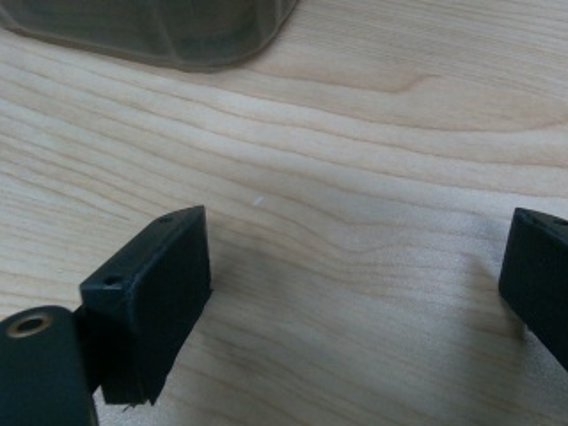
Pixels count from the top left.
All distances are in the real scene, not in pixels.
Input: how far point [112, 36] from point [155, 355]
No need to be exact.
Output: Point [112, 36] and point [155, 355] are 12 cm apart.
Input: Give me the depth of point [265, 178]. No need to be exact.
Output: From the lens, point [265, 178] is about 12 cm away.
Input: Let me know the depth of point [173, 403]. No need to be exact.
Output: Point [173, 403] is at a depth of 9 cm.
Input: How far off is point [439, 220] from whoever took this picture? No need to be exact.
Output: The depth of point [439, 220] is 11 cm.
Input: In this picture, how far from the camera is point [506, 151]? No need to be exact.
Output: The estimated depth of point [506, 151] from the camera is 12 cm.
